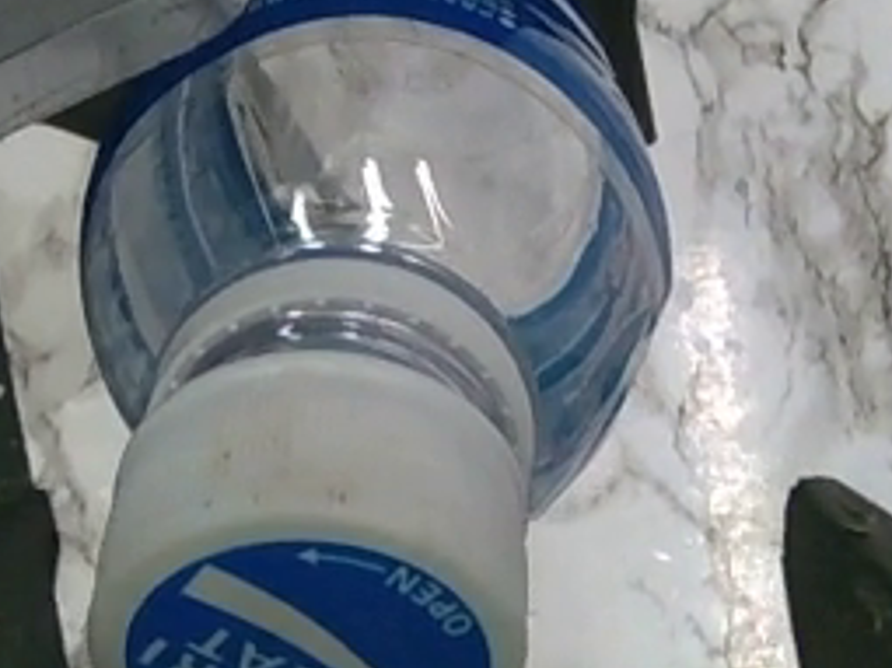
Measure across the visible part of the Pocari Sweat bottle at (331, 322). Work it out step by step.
Actual span ≈ 5.4 cm
Opposite edges: (86, 228), (605, 427)
Span in the image = √((605 - 86)² + (427 - 228)²) = 556 px
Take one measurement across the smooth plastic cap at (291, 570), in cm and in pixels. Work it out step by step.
Actual span ≈ 2.7 cm
Opposite edges: (99, 570), (526, 570)
Span in the image = 526 - 99 = 427 px
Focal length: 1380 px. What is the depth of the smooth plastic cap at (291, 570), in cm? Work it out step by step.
Distance from the camera = focal length · actual span / span in the image = 1380 · 2.7 / 427 = 8.7 cm
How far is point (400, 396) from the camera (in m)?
0.093
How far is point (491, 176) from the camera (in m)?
0.122
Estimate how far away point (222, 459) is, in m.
0.086
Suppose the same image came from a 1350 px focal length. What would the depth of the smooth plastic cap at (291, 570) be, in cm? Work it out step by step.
Distance from the camera = focal length · actual span / span in the image = 1350 · 2.7 / 427 = 8.5 cm
